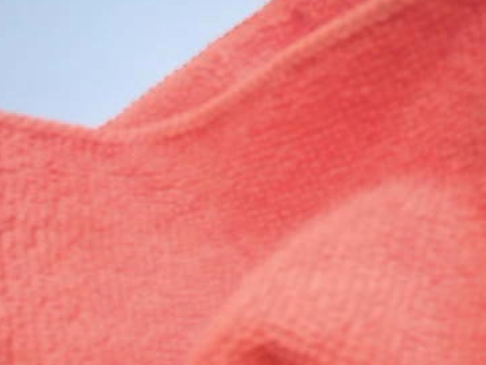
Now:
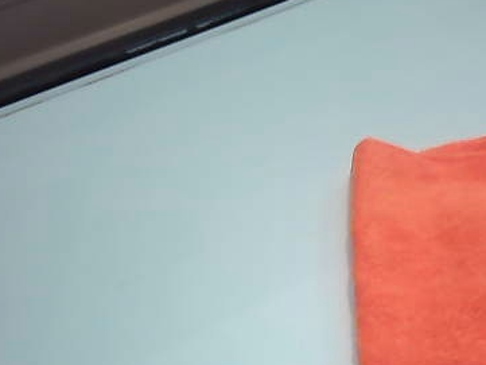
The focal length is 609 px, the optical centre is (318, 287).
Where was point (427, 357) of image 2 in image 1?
out of view
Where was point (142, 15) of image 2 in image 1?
out of view
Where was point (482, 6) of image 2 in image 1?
out of view
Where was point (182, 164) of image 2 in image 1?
out of view
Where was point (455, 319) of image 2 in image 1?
out of view
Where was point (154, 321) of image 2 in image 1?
out of view
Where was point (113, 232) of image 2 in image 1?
out of view
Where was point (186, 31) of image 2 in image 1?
out of view
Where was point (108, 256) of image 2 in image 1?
out of view
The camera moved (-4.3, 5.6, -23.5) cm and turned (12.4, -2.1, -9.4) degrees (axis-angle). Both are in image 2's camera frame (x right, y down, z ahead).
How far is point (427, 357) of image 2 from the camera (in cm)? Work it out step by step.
In image 1: out of view, so can't triangulate
Estimated depth ~ 27.6 cm
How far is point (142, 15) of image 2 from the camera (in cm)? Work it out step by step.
In image 1: out of view, so can't triangulate
Estimated depth ~ 61.2 cm
